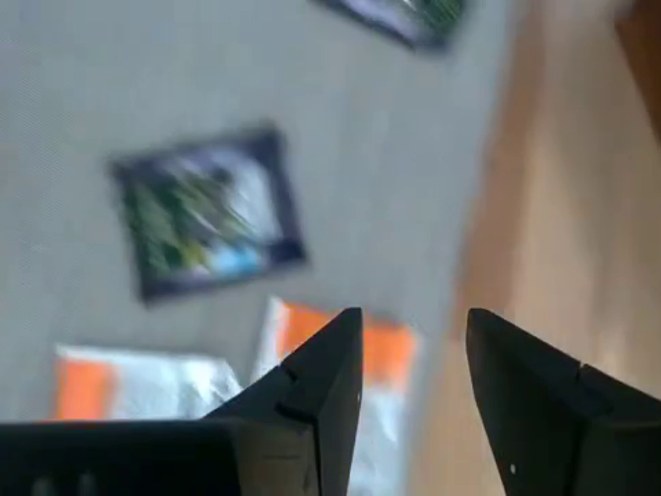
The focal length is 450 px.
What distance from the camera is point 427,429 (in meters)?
0.18

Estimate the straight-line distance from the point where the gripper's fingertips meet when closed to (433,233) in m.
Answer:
0.09

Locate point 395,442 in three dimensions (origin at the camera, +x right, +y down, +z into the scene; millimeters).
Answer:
(27, 81, 183)

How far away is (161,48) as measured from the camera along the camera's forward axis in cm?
21.3

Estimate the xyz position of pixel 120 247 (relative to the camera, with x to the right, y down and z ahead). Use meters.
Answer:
(-0.089, 0.000, 0.202)

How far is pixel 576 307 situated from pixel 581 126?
0.276ft

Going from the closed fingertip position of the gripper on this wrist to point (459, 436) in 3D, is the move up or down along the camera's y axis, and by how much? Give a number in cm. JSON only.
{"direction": "down", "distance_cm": 6.0}

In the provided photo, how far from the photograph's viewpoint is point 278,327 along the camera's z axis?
192mm

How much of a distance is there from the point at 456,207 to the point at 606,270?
0.07m

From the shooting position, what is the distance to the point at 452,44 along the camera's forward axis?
20.4 cm

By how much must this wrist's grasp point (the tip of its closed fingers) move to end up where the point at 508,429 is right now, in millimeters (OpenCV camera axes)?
(9, 14, -30)

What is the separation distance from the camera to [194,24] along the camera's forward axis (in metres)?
0.21

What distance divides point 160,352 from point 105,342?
0.93 inches

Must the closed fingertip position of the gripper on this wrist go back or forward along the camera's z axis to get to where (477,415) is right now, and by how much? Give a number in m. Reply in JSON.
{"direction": "forward", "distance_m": 0.076}

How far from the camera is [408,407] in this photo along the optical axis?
0.608ft

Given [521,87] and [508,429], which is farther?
[521,87]

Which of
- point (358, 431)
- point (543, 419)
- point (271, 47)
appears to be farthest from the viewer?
point (271, 47)

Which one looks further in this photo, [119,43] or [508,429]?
[119,43]

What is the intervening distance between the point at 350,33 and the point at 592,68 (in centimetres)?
11.6

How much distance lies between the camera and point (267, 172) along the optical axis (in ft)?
0.66

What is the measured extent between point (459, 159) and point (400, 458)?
5.18 inches

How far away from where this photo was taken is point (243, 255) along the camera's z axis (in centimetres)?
19.8

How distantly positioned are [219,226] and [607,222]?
0.569ft

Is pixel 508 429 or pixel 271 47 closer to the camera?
pixel 508 429

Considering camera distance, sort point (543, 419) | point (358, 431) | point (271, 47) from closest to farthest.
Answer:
point (543, 419)
point (358, 431)
point (271, 47)

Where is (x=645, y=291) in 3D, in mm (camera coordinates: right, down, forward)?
(141, 19, 185)

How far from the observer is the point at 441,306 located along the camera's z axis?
0.19 meters
